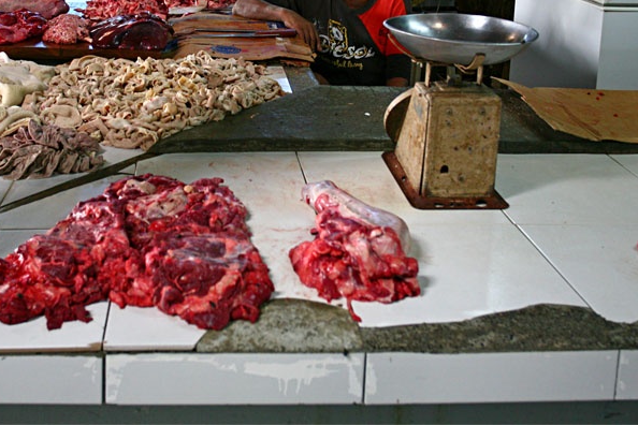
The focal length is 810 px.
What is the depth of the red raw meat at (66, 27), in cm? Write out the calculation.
Edges: (41, 38), (89, 31)
Actual size ≈ 24.0 cm
Size in the image = sqrt((89 - 41)^2 + (38 - 31)^2) = 49 px
Distance from the camera = focal length * actual size / size in the image = 810 * 24.0 / 49 = 396.7 cm
